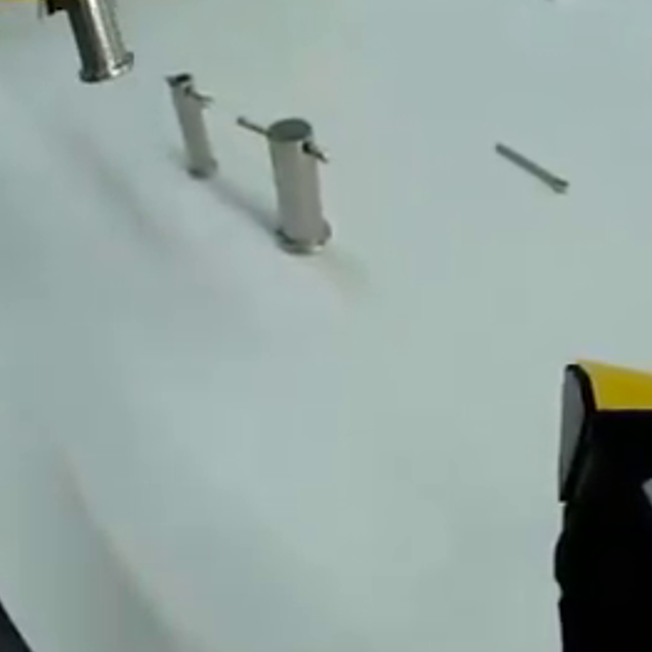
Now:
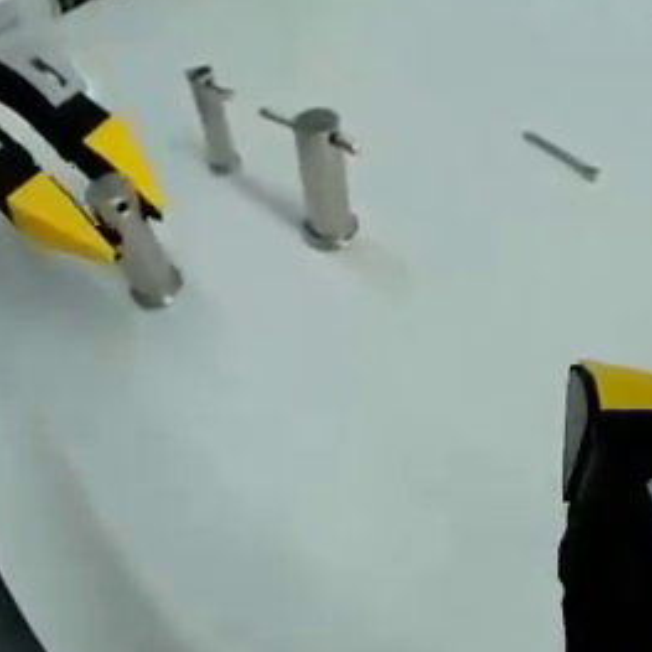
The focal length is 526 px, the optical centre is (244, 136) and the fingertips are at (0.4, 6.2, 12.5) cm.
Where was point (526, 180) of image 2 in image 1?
[497, 191]
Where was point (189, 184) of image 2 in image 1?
[168, 188]
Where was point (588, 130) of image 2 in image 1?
[563, 145]
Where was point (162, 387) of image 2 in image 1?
[146, 387]
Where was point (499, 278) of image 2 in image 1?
[468, 287]
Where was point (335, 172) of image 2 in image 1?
[309, 180]
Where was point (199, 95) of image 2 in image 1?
[179, 101]
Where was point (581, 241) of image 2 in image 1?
[550, 252]
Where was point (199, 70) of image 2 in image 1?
[180, 77]
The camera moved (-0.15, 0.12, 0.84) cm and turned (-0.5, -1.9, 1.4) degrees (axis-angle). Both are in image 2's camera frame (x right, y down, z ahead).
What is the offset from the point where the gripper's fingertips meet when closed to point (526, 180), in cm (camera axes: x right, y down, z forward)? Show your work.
In image 1: (497, 191)
Lens distortion: too large to triangulate
Estimated depth ≈ 24.2 cm
Right of the camera ≈ 14.5 cm
Down from the camera ≈ 2.3 cm
From the fingertips = (right, down, depth) − fingertips = (14.5, 2.3, 24.2) − (0.4, 6.2, 12.5) = (14.1, -3.9, 11.7) cm
Between the fingers? no
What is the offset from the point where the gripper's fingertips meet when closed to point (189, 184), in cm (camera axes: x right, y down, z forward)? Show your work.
In image 1: (168, 188)
Lens distortion: small
Corrected for the turn = (168, 188) rotated by (0.5, 1.9, -1.4) degrees = (187, 185)
Shift in x = 187 − 189 = -2 px, too small to triangulate
Estimated depth ≈ 29.8 cm
Right of the camera = (x − centre x) × depth ÷ focal length = (189 − 244) × 29.8 ÷ 526 = -3.1 cm
Down from the camera = (y − centre y) × depth ÷ focal length = (184 − 136) × 29.8 ÷ 526 = 2.7 cm
From the fingertips = (right, down, depth) − fingertips = (-3.1, 2.7, 29.8) − (0.4, 6.2, 12.5) = (-3.5, -3.5, 17.3) cm
Between the fingers? no
